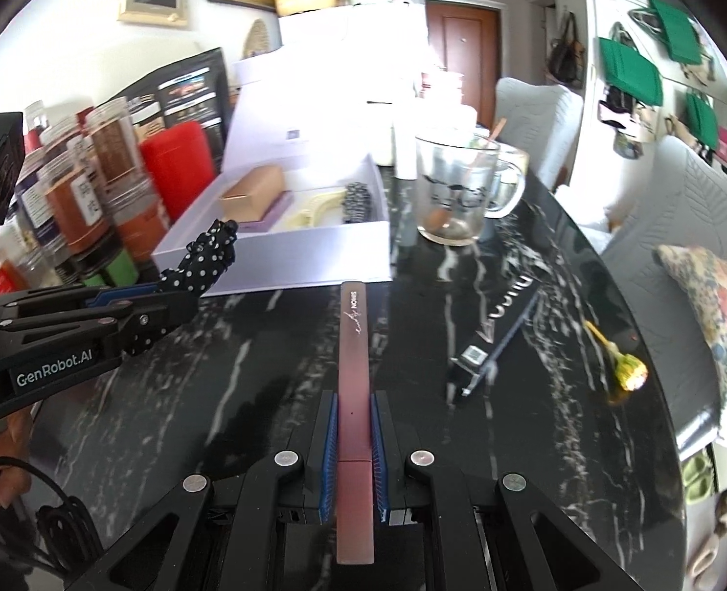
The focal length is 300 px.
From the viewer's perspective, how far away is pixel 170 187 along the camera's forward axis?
33.2 cm

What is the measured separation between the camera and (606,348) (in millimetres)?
197

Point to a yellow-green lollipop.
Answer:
[624,368]

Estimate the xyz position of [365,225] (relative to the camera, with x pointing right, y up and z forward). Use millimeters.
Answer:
(2, 55, 232)

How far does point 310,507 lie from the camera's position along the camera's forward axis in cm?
5.8

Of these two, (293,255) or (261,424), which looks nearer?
(261,424)

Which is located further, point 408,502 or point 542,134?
point 542,134

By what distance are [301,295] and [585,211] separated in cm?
203.8

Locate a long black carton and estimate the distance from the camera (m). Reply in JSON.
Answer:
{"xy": [497, 343], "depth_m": 0.179}

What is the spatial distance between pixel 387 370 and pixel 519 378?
3.75 inches

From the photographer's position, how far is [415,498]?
0.200 feet

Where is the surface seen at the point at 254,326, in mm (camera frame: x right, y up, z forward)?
(-90, -25, 238)

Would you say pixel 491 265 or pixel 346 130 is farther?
pixel 346 130

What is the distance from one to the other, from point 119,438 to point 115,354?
14.9 cm

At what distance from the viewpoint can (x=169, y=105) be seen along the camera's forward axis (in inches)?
13.57

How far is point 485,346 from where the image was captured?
178 mm

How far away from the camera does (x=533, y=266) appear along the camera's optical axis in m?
0.277

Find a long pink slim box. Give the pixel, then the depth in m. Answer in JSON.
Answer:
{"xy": [354, 358], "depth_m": 0.129}

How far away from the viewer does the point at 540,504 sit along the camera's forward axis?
4.9 centimetres

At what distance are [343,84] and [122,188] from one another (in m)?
0.378
